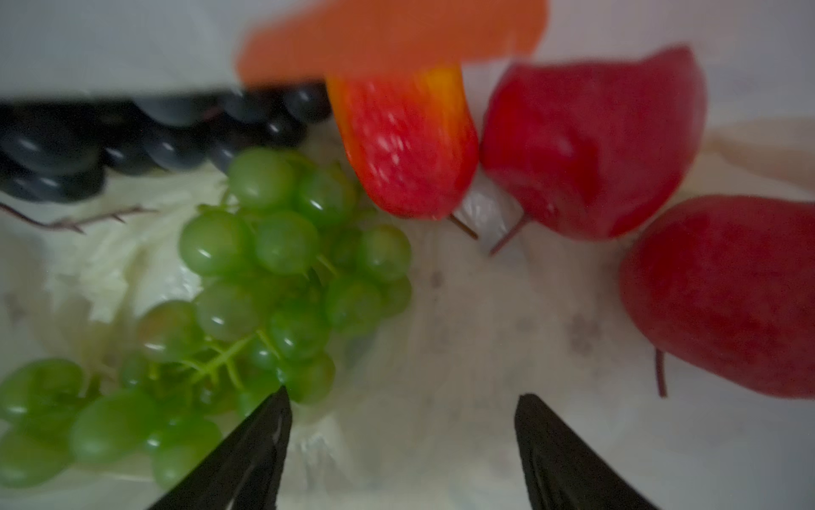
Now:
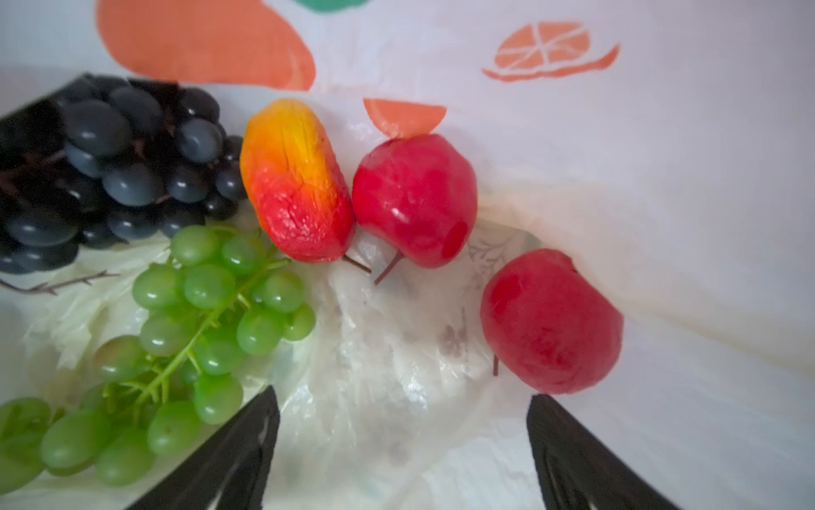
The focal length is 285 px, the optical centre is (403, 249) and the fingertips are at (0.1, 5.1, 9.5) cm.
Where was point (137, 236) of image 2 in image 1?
[180, 163]
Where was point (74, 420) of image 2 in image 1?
[112, 405]
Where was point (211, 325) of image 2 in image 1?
[286, 294]
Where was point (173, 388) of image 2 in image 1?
[243, 372]
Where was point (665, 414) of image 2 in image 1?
out of view
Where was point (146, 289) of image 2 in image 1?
[198, 243]
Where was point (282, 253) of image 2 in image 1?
[370, 202]
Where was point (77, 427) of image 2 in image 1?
[116, 415]
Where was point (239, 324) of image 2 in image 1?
[326, 293]
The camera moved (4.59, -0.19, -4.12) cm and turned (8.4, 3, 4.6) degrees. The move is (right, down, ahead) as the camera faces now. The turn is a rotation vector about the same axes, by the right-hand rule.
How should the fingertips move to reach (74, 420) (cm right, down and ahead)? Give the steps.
In image 1: (112, 405)
Lens distortion: small
Corrected for the turn = (112, 405) rotated by (-8.4, -3, -4.6) degrees = (62, 506)
Disparity in y = 506 - 420 = 86 px
Pixels from centre = 506 - 249 = 257 px
Depth = (focal length × move down - pixels from centre × move ahead) / disparity = (285 × (-0.19) - 257 × (-4.12)) / 86 = (-54.15 - (-1058.84)) / 86 = 1004.69 / 86 = 11.7 cm
Right of the camera ≈ -13.6 cm
Down from the camera ≈ 6.6 cm
Offset = (right, down, depth) - fingertips = (-13.6, 6.6, 11.7) - (0.1, 5.1, 9.5) = (-13.7, 1.5, 2.2) cm
Would closing now pinch that exact spot? no
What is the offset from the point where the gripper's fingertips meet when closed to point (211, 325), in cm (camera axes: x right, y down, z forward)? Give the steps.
In image 1: (286, 294)
Lens distortion: small
Corrected for the turn = (286, 294) rotated by (-8.4, -3, -4.6) degrees = (269, 350)
Disparity in x = 269 - 211 = 58 px
Pixels from centre = 269 - 403 = -134 px
Depth = (focal length × move right - pixels from centre × move ahead) / disparity = (285 × 4.59 - (-134) × (-4.12)) / 58 = (1308.15 - 552.08) / 58 = 756.07 / 58 = 13.0 cm
Right of the camera ≈ -8.8 cm
Down from the camera ≈ 3.2 cm
Offset = (right, down, depth) - fingertips = (-8.8, 3.2, 13.0) - (0.1, 5.1, 9.5) = (-8.9, -1.9, 3.5) cm
Would closing now pinch that exact spot? no
